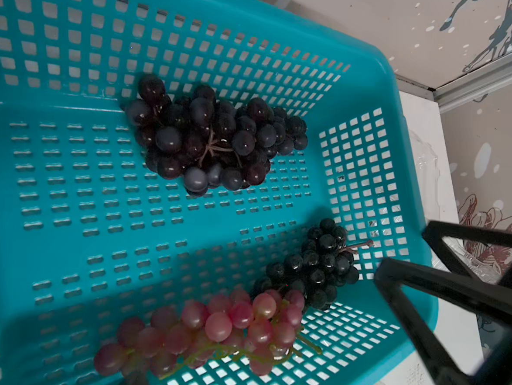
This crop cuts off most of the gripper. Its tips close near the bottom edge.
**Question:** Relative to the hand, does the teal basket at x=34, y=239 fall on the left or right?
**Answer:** left

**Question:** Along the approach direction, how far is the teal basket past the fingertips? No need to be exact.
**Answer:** 101 millimetres

